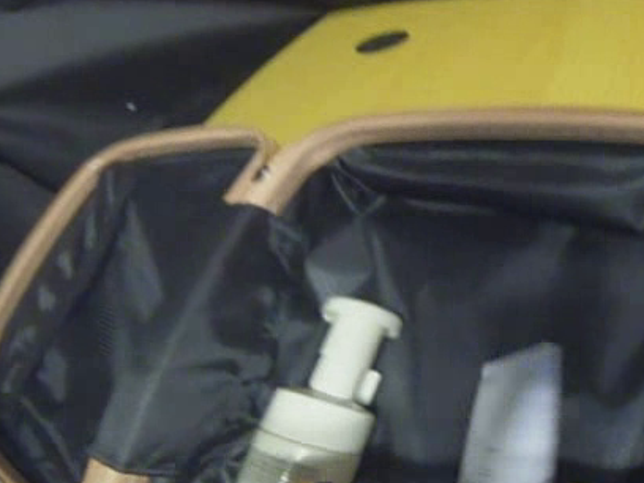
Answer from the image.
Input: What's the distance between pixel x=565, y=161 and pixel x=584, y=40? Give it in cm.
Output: 16.9 centimeters
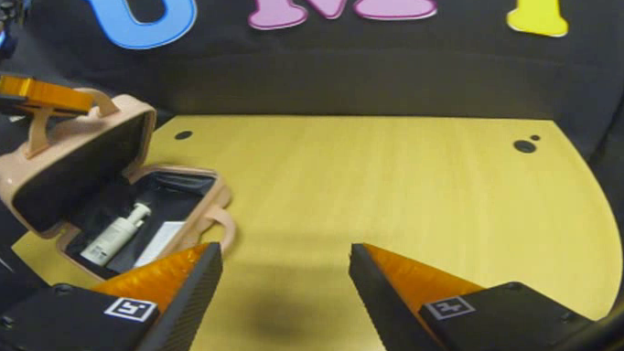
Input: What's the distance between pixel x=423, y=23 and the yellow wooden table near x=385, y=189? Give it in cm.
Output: 36.9 centimeters
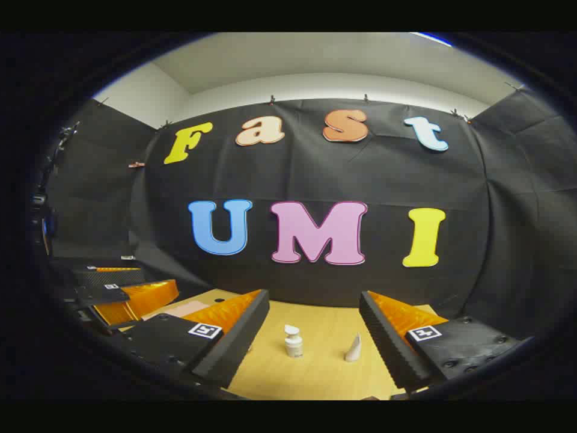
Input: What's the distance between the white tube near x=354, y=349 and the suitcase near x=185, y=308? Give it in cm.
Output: 77.9 centimeters
